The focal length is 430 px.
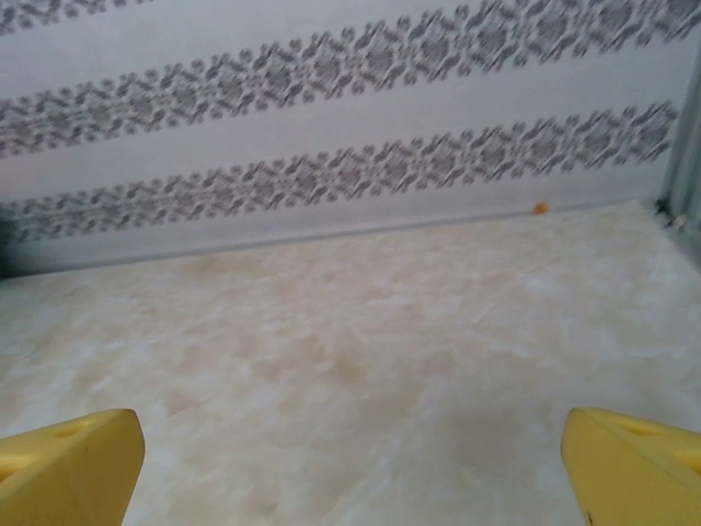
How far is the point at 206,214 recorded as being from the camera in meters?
0.614

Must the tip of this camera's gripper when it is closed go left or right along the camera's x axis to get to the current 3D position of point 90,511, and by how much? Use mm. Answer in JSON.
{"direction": "left", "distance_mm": 47}

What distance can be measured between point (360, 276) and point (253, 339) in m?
0.139

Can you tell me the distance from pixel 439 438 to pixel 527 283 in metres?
0.196

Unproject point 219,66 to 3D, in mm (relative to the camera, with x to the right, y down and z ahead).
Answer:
(-151, -231, 492)

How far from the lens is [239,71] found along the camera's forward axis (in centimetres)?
49.4

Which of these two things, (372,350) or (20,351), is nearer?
(372,350)

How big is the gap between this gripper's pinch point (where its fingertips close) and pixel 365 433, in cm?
26.5

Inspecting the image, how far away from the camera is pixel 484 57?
461 mm

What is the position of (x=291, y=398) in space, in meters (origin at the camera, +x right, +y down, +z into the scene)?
(-0.052, 0.115, 0.381)

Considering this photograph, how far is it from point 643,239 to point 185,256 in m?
0.573

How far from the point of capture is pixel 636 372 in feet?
1.100

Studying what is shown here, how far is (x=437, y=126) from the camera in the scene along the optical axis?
511 mm

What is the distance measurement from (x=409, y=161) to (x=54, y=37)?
43.6cm

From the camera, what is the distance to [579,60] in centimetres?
45.4

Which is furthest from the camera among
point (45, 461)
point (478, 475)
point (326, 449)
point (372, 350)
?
point (372, 350)

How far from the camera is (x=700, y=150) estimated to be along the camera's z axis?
0.472 metres

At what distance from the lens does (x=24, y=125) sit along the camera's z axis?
55.6 cm

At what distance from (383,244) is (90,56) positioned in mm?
411

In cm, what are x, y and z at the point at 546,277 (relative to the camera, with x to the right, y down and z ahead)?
(19.9, 1.0, 43.8)

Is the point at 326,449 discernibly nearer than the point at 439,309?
Yes

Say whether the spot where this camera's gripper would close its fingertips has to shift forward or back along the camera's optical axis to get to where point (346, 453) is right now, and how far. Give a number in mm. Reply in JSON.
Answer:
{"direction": "forward", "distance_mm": 236}

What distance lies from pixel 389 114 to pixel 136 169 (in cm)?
34.8

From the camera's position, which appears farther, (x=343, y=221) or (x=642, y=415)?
(x=343, y=221)

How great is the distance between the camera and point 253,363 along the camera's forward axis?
423mm

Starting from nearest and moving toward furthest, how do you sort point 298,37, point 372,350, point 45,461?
point 45,461 < point 372,350 < point 298,37

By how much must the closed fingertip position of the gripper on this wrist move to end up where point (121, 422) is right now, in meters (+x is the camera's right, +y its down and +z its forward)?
(-0.047, -0.004, -0.008)
